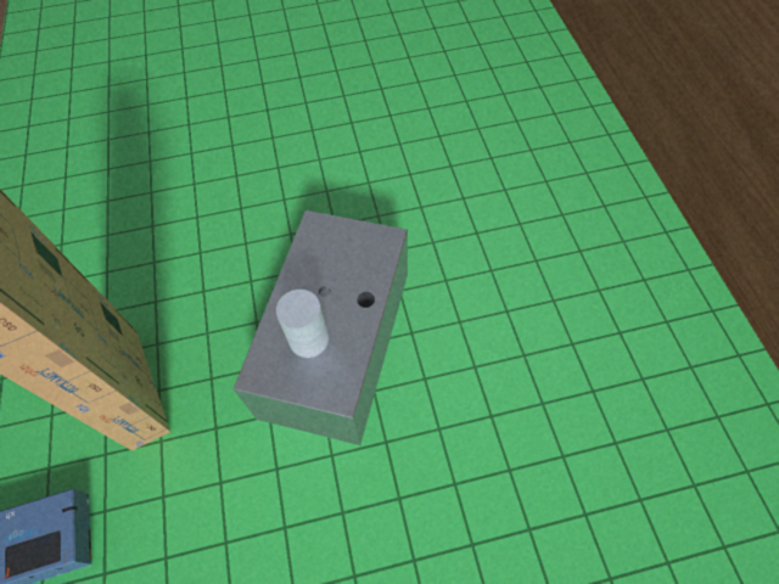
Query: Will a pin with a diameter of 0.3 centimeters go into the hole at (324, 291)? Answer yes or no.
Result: Yes.
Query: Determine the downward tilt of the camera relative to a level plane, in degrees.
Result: 61
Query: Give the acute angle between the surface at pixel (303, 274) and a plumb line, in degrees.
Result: 90
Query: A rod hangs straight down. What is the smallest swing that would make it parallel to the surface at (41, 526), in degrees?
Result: 90
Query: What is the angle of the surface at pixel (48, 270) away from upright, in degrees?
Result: 0
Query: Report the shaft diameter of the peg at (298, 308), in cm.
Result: 2.1
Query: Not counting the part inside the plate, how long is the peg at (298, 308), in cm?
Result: 3.6
